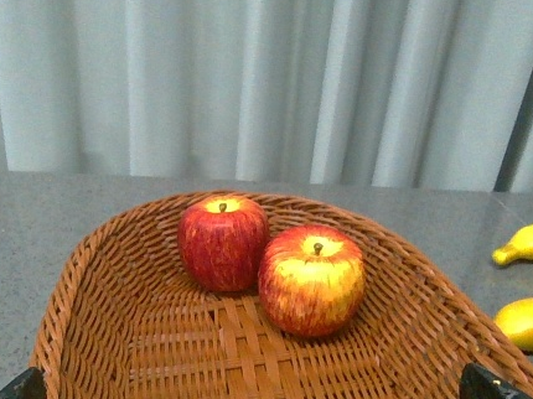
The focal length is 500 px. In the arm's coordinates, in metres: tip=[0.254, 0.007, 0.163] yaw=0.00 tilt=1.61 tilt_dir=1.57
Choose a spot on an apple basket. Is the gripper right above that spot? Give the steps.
Apple basket: pixel (70, 325)
Where the gripper would land: below the picture
Error right in the picture ≈ -0.076 m
Error up in the picture ≈ 0.145 m
Picture right, in the arm's axes = (cos(yaw), sin(yaw)) = (cos(0.00), sin(0.00)) = (1.000, 0.000)
Picture up, in the arm's axes = (-sin(yaw), cos(yaw)) = (0.000, 1.000)
Move = error right · picture right + error up · picture up = -0.076 · (1.000, 0.000) + 0.145 · (0.000, 1.000) = (-0.076, 0.145) m
New position = tip + move = (0.254, 0.007) + (-0.076, 0.145) = (0.178, 0.152) m
Distance to move = √((-0.076)² + 0.145²) = 0.164 m
Lined up (within 0.02 m)? 0.164 ≥ 0.02, so no
